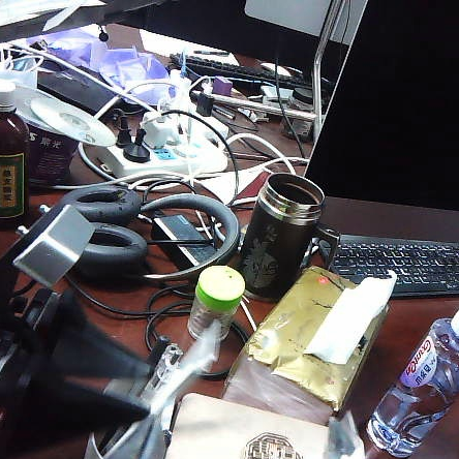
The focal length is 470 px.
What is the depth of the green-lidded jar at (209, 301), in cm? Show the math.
True size ≈ 4.7 cm
Opposite edges: (194, 297), (236, 309)
Size in the image = √((236 − 194)² + (309 − 297)²) = 44 px
Distance from the camera = focal length × true size ÷ size in the image = 470 × 4.7 ÷ 44 = 50.2 cm
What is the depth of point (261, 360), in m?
0.426
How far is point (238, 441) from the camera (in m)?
0.349
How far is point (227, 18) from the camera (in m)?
0.989
